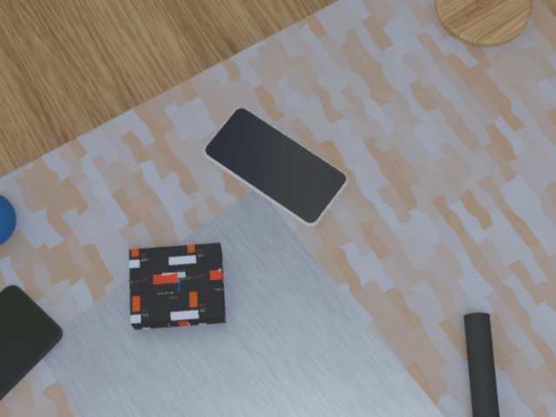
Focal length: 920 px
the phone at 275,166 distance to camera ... 0.952 meters.
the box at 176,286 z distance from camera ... 0.888 meters.
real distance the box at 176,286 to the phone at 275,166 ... 0.164 meters.
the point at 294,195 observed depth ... 0.941 meters.
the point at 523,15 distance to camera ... 1.003 meters.
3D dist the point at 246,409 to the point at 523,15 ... 0.514 meters.
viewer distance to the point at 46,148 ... 1.713 meters.
